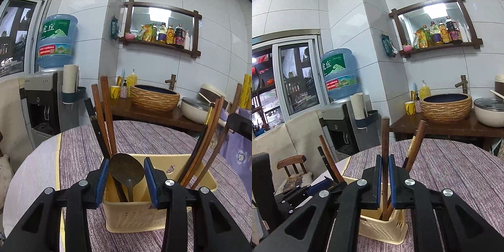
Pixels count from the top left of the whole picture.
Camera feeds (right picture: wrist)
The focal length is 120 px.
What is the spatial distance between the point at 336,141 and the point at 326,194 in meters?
1.041

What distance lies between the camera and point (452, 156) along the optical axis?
40.9 cm

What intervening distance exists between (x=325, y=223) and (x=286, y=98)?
3.498 feet

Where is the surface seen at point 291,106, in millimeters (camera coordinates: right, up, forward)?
(-717, 163, 840)

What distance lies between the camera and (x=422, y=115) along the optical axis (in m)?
0.945

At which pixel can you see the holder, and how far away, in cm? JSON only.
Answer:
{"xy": [382, 227], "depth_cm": 13.5}

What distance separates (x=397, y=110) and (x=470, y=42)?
85.8 centimetres

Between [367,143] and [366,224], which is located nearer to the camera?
[366,224]

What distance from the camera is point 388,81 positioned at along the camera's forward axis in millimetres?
900

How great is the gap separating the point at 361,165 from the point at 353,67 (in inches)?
28.63

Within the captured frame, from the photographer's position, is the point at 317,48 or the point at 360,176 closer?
the point at 360,176

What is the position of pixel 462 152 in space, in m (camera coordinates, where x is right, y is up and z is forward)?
(0.336, -0.108, 0.405)

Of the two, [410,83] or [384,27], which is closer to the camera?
[384,27]

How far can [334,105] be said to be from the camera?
83.7 centimetres

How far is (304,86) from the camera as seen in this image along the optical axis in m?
0.922

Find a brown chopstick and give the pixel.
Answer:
[385, 141]

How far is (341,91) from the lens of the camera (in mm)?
858

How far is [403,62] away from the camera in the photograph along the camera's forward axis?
107.1 centimetres

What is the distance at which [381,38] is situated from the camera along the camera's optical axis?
2.669 feet
